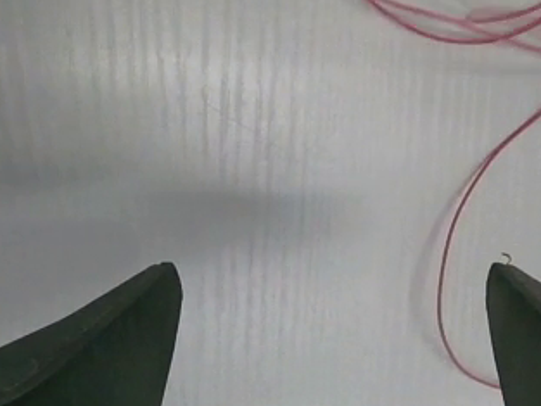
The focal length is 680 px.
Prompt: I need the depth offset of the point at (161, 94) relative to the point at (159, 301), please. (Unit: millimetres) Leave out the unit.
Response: 27

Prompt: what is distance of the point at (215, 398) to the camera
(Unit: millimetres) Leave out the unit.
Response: 196

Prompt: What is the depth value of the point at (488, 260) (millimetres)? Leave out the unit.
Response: 221

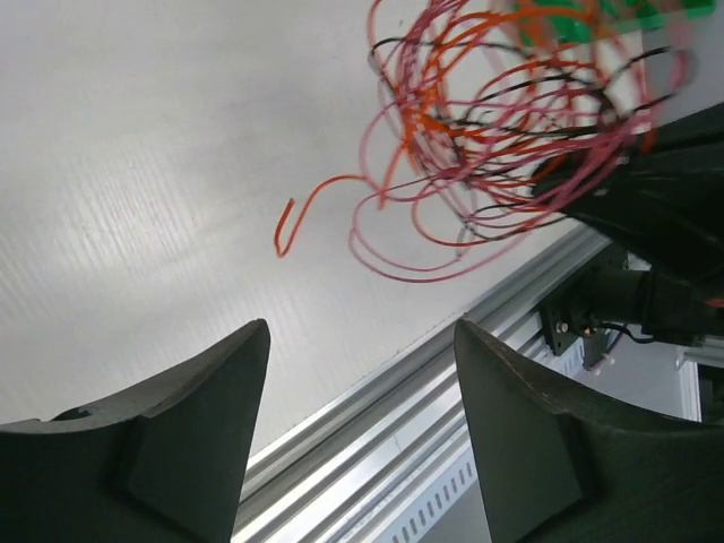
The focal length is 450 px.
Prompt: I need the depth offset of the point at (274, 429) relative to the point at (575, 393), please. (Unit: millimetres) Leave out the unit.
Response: 220

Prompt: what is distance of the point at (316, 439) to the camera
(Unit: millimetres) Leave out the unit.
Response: 323

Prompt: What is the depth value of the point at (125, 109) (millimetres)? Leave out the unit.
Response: 236

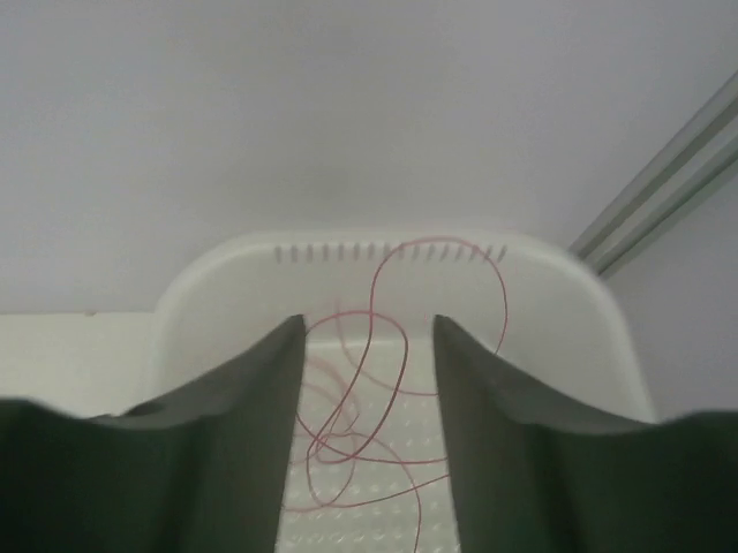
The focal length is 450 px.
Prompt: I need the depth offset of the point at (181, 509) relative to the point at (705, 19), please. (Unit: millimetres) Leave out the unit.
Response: -155

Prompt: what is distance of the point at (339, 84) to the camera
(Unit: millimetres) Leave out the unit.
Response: 232

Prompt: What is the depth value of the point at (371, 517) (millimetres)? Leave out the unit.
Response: 384

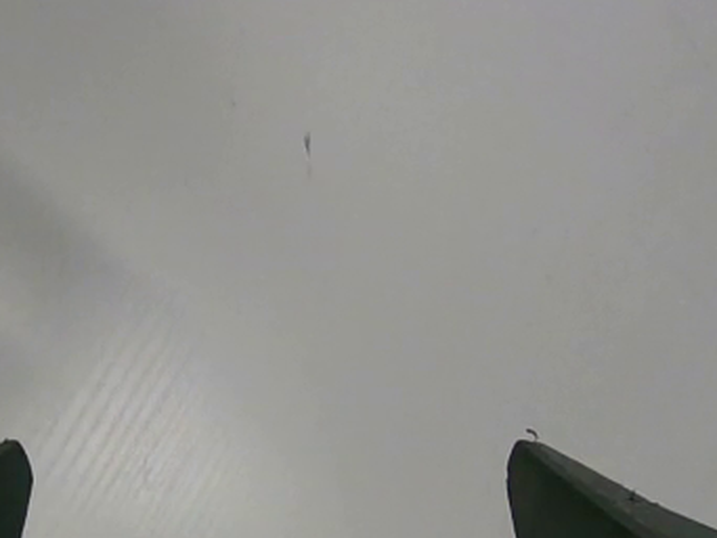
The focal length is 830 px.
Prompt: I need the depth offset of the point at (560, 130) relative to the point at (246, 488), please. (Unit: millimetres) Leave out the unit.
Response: 78

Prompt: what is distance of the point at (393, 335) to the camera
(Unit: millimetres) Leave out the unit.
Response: 343

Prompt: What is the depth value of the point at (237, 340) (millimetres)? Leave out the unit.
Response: 306

